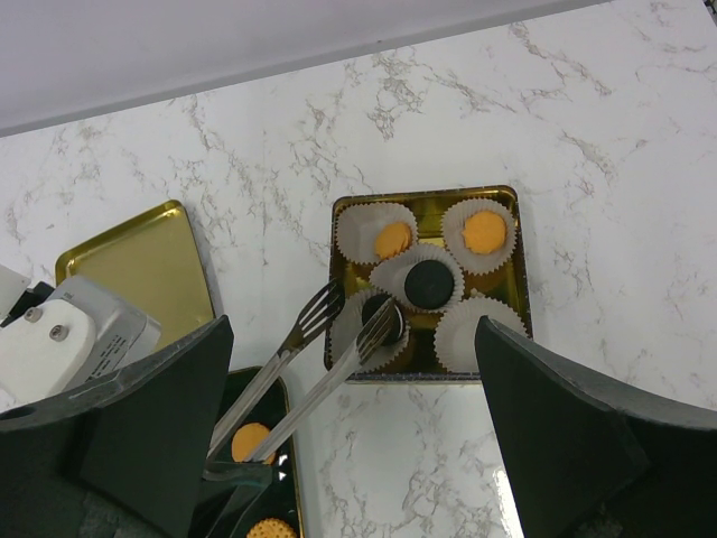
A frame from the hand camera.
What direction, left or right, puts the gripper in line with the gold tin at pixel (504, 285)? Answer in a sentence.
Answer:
For alignment with the gold tin at pixel (504, 285), the direction of travel is right.
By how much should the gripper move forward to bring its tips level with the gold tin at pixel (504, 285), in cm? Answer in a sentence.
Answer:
The gripper's remaining advance to be level with the gold tin at pixel (504, 285) is 16.1 cm.
